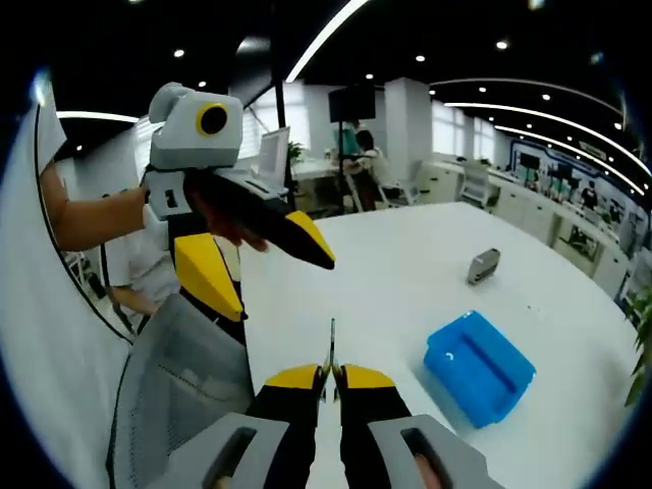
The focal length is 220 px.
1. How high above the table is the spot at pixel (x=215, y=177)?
approximately 272 mm
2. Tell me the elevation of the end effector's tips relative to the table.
approximately 170 mm
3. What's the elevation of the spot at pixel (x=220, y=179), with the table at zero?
approximately 270 mm
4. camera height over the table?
approximately 289 mm
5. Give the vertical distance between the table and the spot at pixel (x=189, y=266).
approximately 239 mm
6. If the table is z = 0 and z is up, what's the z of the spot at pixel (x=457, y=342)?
approximately 0 mm
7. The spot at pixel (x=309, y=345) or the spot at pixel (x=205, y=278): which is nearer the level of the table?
the spot at pixel (x=309, y=345)
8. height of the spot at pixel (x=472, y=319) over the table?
approximately 40 mm
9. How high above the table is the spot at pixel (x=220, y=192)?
approximately 259 mm
